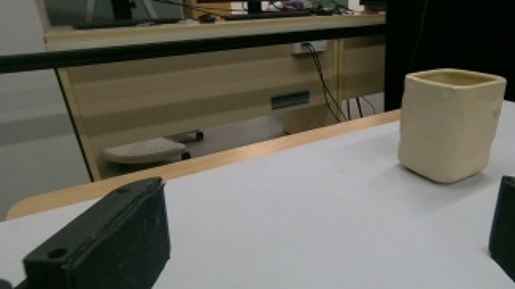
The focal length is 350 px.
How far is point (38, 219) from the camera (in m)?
0.34
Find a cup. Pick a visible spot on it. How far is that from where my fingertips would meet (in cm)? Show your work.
Where the fingertips would meet: pixel (320, 193), depth ≈ 11.4 cm
Cup: pixel (453, 97), depth ≈ 32.7 cm
Forward = object depth - fingertip depth = 32.7 - 11.4 = 21.3 cm
Right of the fingertips ≈ 14.5 cm
Down from the fingertips ≈ -7.7 cm
Straight-line distance = √(forward² + right² + down²) = √(21.3² + 14.5² + (-7.7)²) = 26.9 cm
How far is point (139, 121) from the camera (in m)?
1.35
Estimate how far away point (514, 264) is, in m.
0.08
